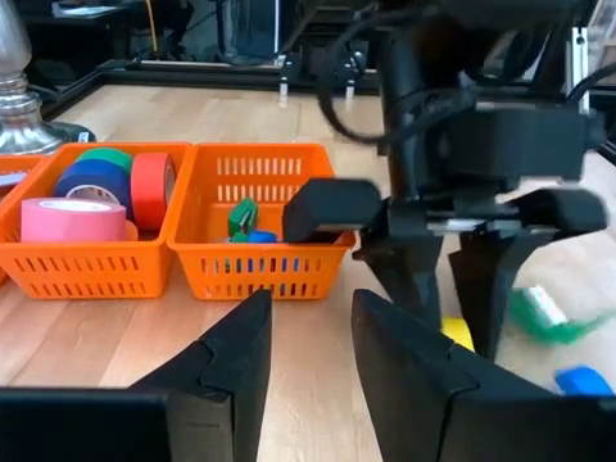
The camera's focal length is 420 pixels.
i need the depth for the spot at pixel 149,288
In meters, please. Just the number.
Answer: 0.276
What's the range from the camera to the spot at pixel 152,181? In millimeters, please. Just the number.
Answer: 314
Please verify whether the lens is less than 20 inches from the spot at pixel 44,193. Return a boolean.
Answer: true
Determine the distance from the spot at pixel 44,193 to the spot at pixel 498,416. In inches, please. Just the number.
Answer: 13.5
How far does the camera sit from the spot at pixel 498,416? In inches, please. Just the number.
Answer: 1.9
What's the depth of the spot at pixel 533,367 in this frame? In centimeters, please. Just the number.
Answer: 26.8
